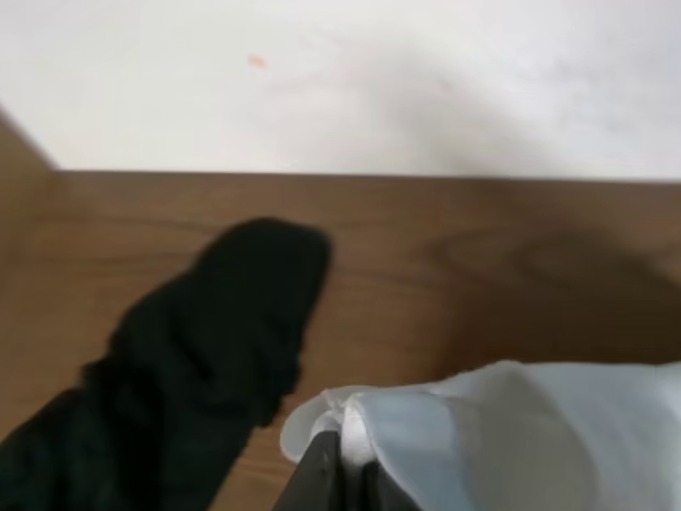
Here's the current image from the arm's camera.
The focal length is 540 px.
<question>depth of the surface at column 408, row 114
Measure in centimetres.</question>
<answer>53.9 cm</answer>
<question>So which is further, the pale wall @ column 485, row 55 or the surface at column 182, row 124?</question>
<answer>the surface at column 182, row 124</answer>
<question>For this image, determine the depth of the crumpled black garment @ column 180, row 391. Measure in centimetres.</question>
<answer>50.4 cm</answer>
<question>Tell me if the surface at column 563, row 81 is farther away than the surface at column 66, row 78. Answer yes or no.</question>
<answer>no</answer>
